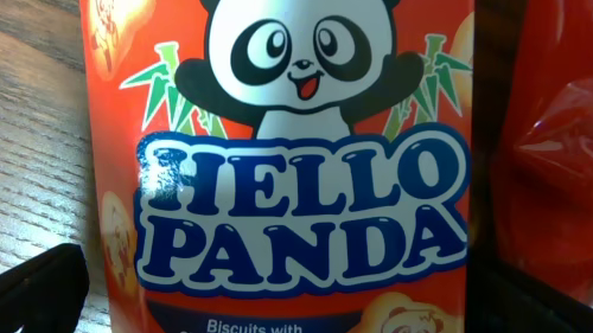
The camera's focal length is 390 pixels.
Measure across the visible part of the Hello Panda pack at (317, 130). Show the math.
Physical span ≈ 6.7 cm
Endpoints: (91, 130), (470, 130)
Span in pixels = 470 - 91 = 379 px
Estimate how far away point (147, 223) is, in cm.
6.6
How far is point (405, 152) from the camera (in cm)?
6.5
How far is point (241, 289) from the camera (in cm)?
6.6
